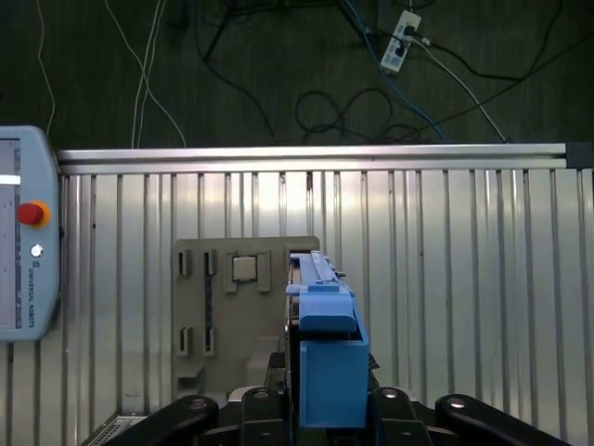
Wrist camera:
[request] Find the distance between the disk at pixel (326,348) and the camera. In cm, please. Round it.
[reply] 11
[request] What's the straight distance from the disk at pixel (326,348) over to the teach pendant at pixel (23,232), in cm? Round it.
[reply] 55
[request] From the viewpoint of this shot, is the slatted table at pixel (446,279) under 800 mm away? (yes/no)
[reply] yes
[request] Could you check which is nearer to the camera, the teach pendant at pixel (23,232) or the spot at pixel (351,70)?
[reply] teach pendant at pixel (23,232)
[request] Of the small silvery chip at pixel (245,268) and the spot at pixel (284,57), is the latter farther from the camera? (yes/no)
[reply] yes
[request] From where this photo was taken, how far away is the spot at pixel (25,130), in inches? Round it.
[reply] 20
